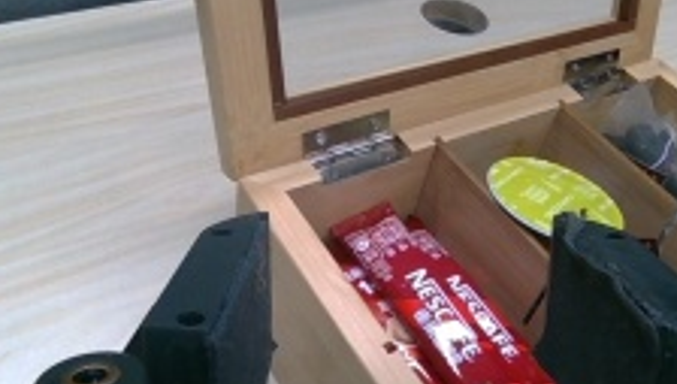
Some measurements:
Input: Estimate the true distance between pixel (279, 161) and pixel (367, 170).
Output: 3.3 cm
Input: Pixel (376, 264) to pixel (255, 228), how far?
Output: 13.8 cm
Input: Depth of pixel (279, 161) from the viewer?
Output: 23.4 cm
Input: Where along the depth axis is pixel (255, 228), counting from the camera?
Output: 10.2 cm
